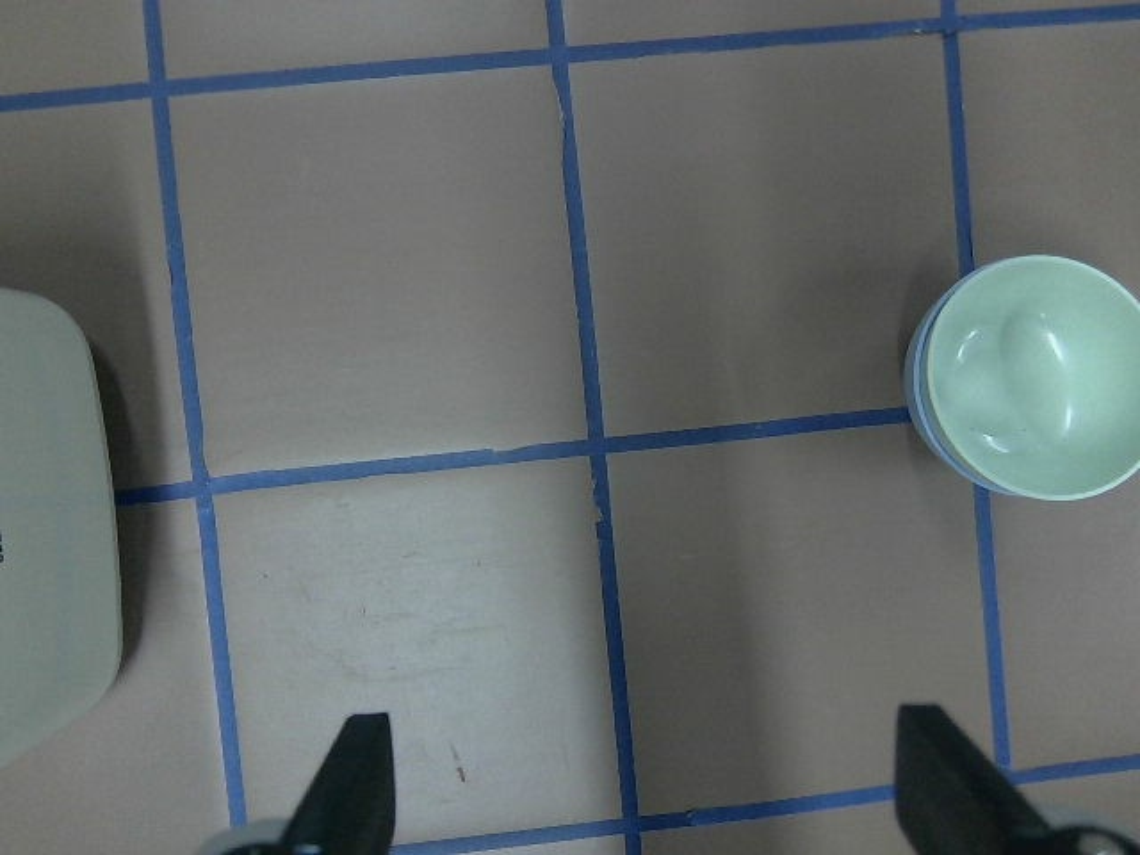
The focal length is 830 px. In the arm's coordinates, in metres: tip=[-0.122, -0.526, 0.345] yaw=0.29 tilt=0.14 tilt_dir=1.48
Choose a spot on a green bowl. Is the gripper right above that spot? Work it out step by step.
Green bowl: pixel (1026, 369)
Spot straight below the gripper: (571, 532)
Gap right in the image ≈ 0.279 m
Gap up in the image ≈ 0.094 m
Image right, in the arm's axes = (cos(yaw), sin(yaw)) = (cos(0.29), sin(0.29)) = (0.958, 0.286)
Image up, in the arm's axes = (-sin(yaw), cos(yaw)) = (-0.286, 0.958)
Move = gap right × image right + gap up × image up = 0.279 × (0.958, 0.286) + 0.094 × (-0.286, 0.958) = (0.240, 0.170) m
Goal = tip + move = (-0.122, -0.526) + (0.240, 0.170) = (0.118, -0.356) m
Length of the move = √(0.240² + 0.170²) = 0.294 m
Lined up (within 0.02 m)? 0.294 ≥ 0.02, so no
